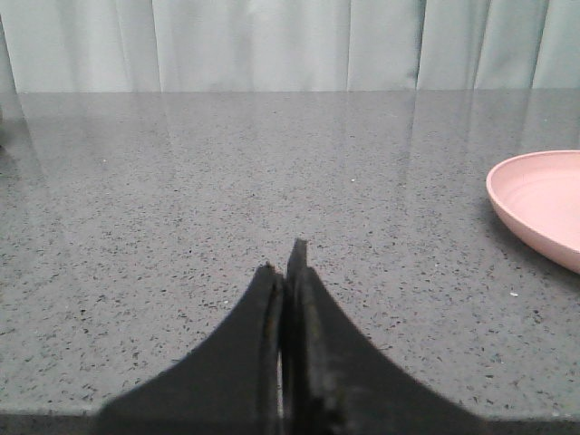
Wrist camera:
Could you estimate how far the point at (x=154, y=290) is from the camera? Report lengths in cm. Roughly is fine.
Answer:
Its depth is about 26 centimeters.
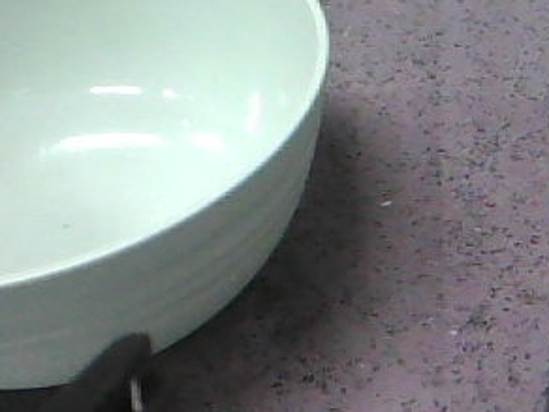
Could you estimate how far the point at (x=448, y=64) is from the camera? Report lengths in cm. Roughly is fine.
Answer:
Its depth is about 45 centimeters.
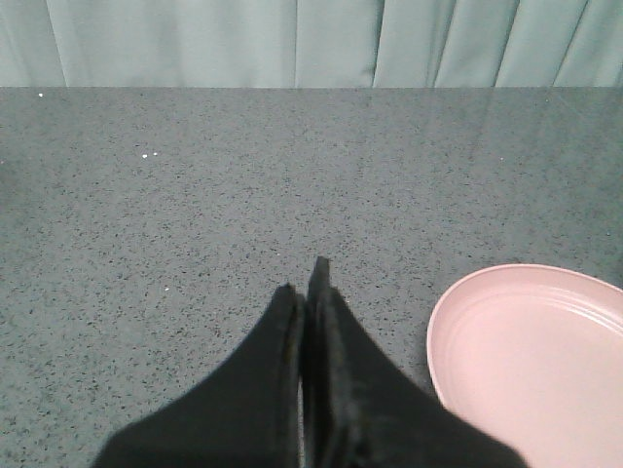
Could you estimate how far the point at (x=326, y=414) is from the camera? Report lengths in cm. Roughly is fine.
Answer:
Its depth is about 7 centimeters.
